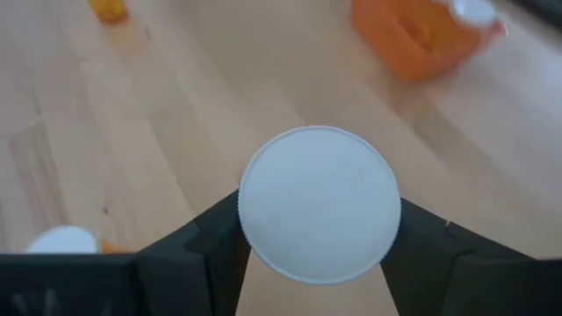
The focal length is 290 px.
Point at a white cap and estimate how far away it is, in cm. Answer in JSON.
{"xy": [319, 197], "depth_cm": 8.1}
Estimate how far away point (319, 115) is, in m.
0.312
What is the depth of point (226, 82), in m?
0.332
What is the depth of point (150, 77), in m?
0.333
